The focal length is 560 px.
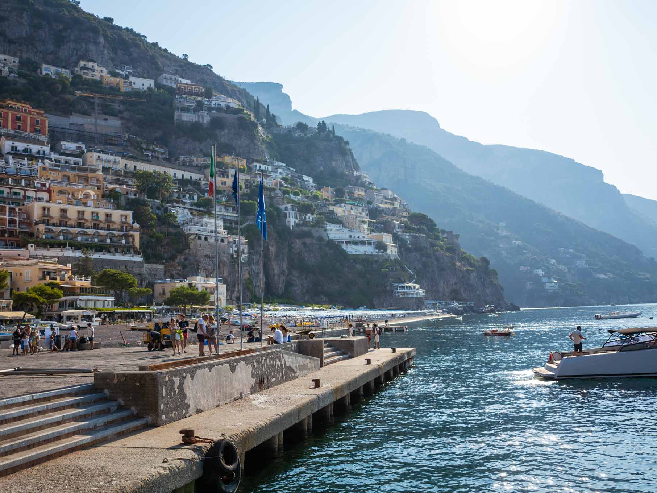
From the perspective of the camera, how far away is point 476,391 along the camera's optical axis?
25.1 m

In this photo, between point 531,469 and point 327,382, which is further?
point 327,382

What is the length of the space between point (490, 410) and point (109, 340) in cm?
2842

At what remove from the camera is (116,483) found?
314 inches

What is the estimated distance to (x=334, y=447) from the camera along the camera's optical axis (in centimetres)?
1541

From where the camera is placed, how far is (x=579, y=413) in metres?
18.9

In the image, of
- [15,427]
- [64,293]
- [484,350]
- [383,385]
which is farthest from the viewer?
[64,293]

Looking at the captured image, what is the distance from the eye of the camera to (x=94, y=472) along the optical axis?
8.40 metres

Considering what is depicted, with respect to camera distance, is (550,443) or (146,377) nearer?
(146,377)

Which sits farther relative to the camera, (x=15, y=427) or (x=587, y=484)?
(x=587, y=484)

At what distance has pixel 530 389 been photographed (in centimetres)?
2427

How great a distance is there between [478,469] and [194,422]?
6593 millimetres

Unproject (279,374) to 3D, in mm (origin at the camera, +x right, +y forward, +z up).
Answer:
(-1630, 18887, -4282)

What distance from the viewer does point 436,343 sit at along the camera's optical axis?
187 ft

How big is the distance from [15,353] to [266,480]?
58.6 ft

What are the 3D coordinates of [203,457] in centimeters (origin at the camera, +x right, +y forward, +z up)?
(-222, 1005, -375)

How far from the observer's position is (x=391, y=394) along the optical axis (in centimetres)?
2474

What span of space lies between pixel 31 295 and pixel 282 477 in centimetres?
5450

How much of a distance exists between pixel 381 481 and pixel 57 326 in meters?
41.8

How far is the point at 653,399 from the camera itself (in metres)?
20.6

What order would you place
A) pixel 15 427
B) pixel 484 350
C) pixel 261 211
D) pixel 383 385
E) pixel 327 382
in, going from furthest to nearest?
pixel 484 350 → pixel 383 385 → pixel 261 211 → pixel 327 382 → pixel 15 427

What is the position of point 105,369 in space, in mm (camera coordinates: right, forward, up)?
(-5666, 14458, -3142)

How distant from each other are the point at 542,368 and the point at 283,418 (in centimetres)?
1832
